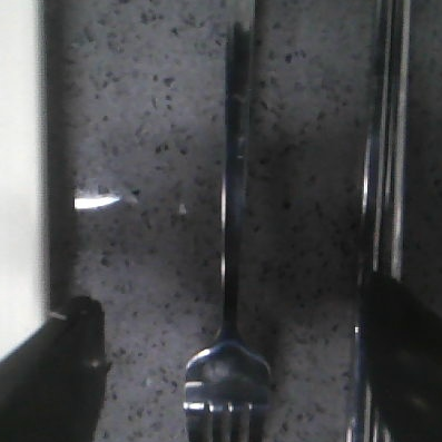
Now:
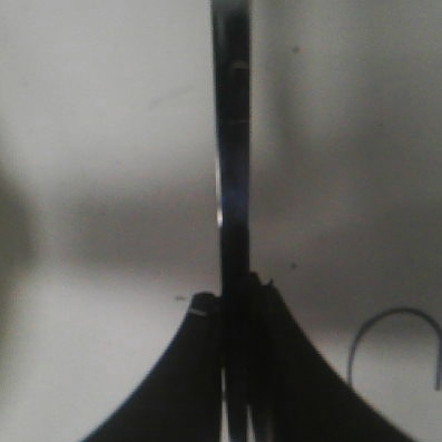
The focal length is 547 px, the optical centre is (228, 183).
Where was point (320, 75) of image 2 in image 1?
out of view
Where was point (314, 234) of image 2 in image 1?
out of view
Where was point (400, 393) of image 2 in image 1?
out of view
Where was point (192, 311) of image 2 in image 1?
on the gripper
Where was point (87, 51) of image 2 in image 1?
out of view
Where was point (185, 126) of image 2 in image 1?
out of view
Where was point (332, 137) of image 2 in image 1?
out of view
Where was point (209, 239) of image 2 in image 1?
out of view
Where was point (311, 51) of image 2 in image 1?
out of view
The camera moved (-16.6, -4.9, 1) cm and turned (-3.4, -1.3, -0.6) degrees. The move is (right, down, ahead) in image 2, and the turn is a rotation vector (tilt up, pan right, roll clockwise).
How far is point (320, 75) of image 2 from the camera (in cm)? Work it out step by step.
Same point in image 1: out of view, so can't triangulate
Depth ~ 13.6 cm
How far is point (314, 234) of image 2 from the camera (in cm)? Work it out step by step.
Same point in image 1: out of view, so can't triangulate
Depth ~ 14.4 cm
